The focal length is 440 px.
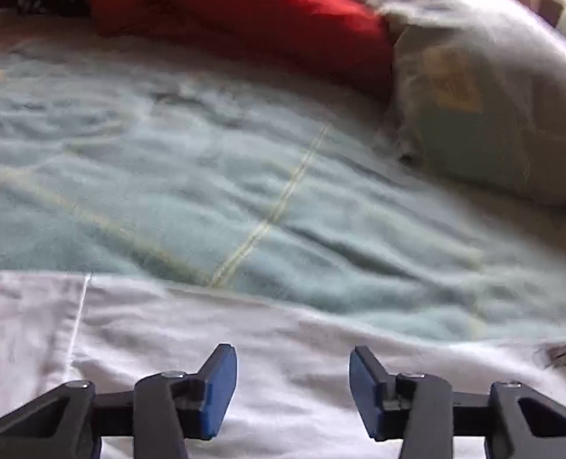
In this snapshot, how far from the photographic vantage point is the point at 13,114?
0.333 metres

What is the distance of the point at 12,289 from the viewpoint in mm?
184

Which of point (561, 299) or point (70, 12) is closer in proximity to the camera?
point (561, 299)

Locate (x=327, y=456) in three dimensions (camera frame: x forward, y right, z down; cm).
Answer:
(16.0, 1.8, 9.2)

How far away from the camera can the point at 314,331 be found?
0.214m

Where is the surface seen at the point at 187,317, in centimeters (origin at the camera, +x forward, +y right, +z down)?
(20.4, -4.6, 4.2)

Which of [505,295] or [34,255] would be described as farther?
[505,295]

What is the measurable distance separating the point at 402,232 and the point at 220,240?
0.145 metres

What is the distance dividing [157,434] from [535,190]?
506mm

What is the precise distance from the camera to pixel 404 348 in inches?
8.77

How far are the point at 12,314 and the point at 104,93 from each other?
0.298 m

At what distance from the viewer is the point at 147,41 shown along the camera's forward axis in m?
0.589

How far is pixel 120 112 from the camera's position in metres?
0.376

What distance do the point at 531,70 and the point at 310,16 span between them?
30.7 centimetres

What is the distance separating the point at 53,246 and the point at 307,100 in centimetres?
37.4

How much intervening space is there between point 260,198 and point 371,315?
11.9 centimetres

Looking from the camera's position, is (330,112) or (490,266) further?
(330,112)

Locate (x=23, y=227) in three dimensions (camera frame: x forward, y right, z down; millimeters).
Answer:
(220, -149, -3)

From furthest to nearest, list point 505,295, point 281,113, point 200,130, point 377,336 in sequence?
1. point 281,113
2. point 200,130
3. point 505,295
4. point 377,336

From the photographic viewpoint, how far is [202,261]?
0.241 metres

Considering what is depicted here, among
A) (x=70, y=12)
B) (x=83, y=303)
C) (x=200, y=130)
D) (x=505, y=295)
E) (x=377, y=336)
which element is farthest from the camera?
(x=70, y=12)

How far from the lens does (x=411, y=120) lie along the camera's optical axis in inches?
18.37

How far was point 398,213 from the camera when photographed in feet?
1.143
